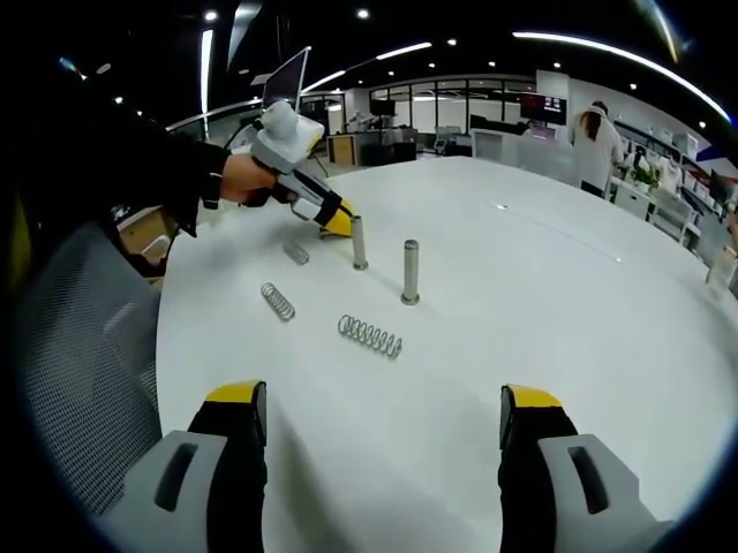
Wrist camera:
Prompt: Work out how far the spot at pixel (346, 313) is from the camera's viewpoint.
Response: The depth is 21.2 centimetres.

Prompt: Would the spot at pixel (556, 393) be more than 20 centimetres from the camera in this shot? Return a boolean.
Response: False

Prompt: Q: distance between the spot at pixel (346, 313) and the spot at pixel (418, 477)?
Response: Approximately 14.5 centimetres.

